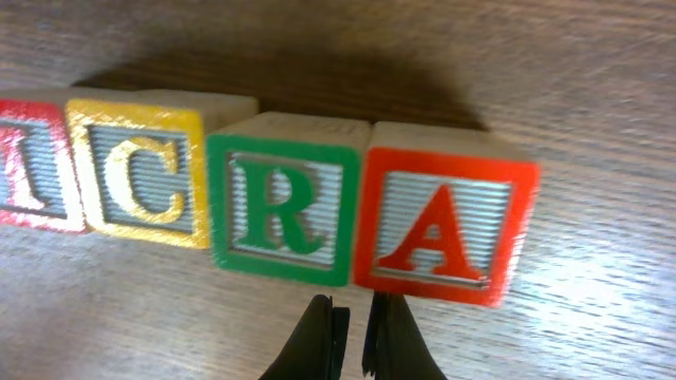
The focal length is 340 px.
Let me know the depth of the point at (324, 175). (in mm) Looks like 65 mm.
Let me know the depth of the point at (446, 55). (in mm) Looks like 82 mm.
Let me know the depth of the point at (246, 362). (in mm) Looks like 125 mm.
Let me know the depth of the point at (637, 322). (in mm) Looks like 96 mm.
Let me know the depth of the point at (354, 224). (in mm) Looks like 67 mm.
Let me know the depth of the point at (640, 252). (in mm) Looks like 90 mm.
